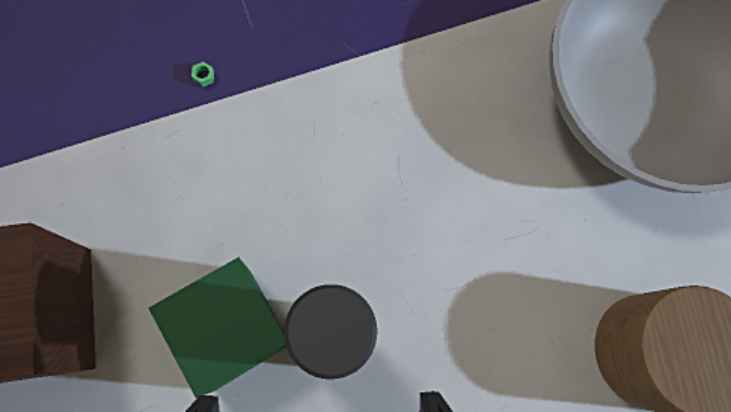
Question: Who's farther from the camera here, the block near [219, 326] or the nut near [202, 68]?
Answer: the nut

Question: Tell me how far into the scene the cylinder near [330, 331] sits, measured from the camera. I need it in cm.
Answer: 15.5cm

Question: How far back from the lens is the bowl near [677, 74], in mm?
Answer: 288mm

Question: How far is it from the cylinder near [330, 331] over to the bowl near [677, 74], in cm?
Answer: 24.3cm

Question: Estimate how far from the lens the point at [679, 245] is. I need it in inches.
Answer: 10.5in

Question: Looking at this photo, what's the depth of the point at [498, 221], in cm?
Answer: 26.3cm

